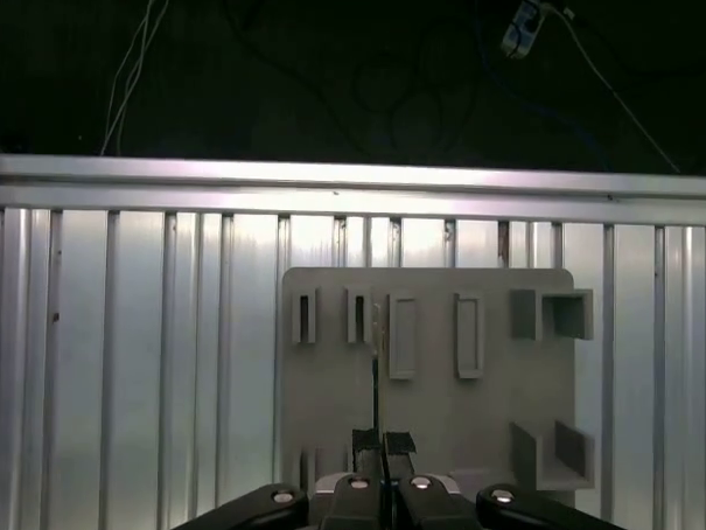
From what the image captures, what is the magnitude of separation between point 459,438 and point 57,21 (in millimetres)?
1385

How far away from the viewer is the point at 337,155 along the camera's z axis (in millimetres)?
1172

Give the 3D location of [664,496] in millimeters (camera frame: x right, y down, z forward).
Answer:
(229, 171, 335)

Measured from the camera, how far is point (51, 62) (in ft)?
3.776

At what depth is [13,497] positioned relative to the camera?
1.021ft

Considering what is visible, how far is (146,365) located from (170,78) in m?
1.049

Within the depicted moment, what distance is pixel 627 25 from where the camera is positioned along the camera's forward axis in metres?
1.236

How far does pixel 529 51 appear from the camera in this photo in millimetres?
1215

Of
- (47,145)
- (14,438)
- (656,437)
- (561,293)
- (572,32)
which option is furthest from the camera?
(572,32)

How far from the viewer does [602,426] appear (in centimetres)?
33.5

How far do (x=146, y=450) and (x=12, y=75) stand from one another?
124.3 centimetres

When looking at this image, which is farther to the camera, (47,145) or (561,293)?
(47,145)

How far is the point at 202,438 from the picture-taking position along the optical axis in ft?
1.046

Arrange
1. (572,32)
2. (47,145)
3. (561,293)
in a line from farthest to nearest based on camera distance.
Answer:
(572,32)
(47,145)
(561,293)

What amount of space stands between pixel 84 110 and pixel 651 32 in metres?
1.492

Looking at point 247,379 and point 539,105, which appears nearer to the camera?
point 247,379

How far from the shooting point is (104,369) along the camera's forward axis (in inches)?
12.50

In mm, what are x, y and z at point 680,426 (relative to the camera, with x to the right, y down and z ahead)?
(243, 120, 338)

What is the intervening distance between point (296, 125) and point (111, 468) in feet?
3.238

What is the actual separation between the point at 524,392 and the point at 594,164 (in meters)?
1.084

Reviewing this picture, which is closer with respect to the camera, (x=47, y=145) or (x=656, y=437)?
(x=656, y=437)

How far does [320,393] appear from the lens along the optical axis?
12.54 inches

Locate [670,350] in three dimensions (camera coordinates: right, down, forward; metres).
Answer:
(0.236, 0.064, 0.340)
